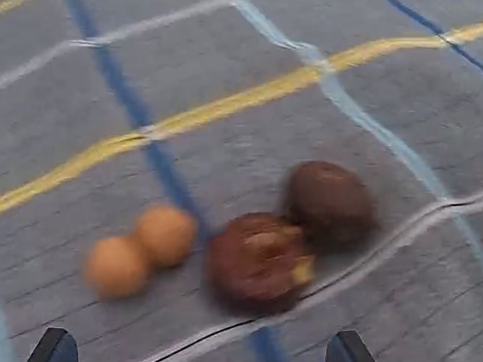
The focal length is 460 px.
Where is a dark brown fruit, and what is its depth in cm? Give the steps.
Pixel: (258, 261)
Edges: (206, 263), (312, 263)
Size in the image = 312 − 206 = 106 px
True size ≈ 4.0 cm
Depth = focal length × true size / size in the image = 460 × 4.0 / 106 = 17.4 cm
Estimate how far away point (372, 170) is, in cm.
20.9
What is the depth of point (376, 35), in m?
0.269
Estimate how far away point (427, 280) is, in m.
0.167
